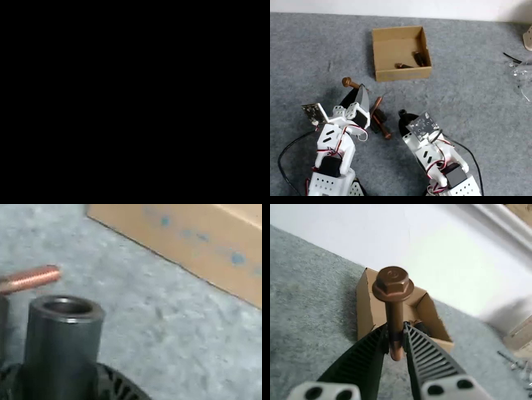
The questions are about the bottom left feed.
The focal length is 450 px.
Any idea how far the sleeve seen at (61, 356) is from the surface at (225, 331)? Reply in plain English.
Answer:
About 16.0 cm apart.
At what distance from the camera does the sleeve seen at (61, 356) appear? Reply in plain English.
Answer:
Approximately 10.9 cm.
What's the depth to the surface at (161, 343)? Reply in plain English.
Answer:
Looks like 23.8 cm.
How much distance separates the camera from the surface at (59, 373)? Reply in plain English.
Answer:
Looks like 11.1 cm.
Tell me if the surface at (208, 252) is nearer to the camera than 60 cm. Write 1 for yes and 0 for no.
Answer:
1
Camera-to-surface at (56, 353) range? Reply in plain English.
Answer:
Around 10.9 cm.
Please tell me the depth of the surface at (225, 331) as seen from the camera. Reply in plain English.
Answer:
Close to 25.5 cm.
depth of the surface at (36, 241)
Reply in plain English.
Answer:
Looks like 25.7 cm.
